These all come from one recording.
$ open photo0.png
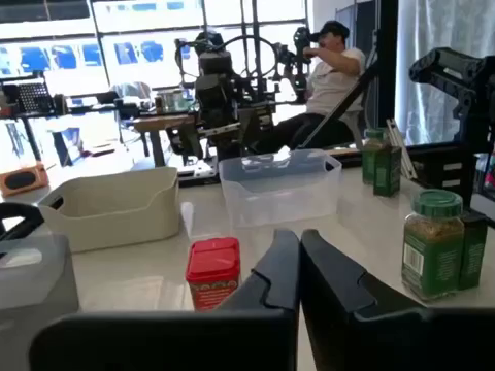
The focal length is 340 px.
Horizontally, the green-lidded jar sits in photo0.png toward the right.
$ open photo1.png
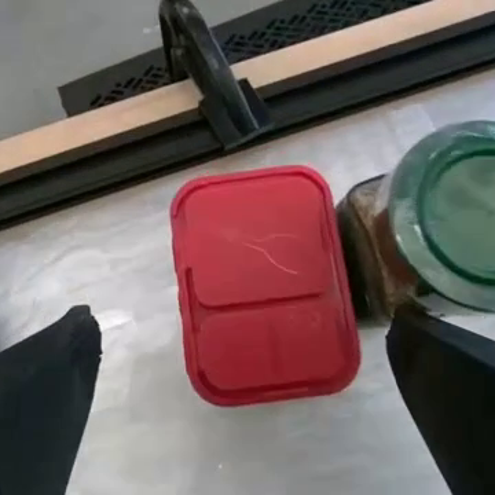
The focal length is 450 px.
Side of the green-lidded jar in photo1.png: right.
